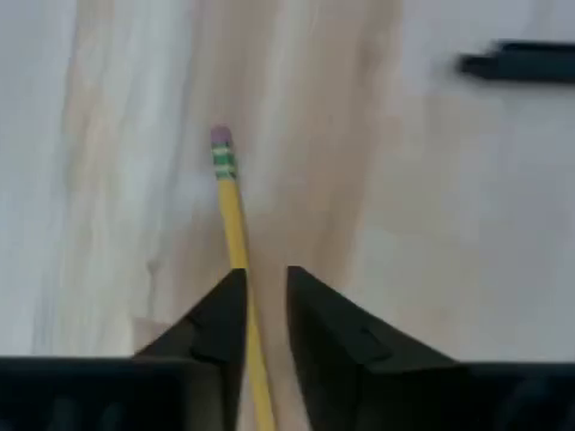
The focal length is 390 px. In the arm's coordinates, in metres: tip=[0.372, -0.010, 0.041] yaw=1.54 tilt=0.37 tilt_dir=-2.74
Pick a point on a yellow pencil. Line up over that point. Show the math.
Yellow pencil: pixel (230, 210)
Where the gripper would land: (278, 264)
Offset right in the image ≈ -0.019 m
Offset up in the image ≈ 0.022 m
Image right, in the arm's axes = (cos(yaw), sin(yaw)) = (cos(1.54), sin(1.54)) = (0.031, 1.000)
Image up, in the arm's axes = (-sin(yaw), cos(yaw)) = (-1.000, 0.031)
Move = offset right × image right + offset up × image up = -0.019 × (0.031, 1.000) + 0.022 × (-1.000, 0.031) = (-0.023, -0.018) m
Goal = tip + move = (0.372, -0.010) + (-0.023, -0.018) = (0.349, -0.028) m
Length of the move = √((-0.023)² + (-0.018)²) = 0.029 m
Lined up to begin with (within 0.02 m)? 0.029 ≥ 0.02, so no
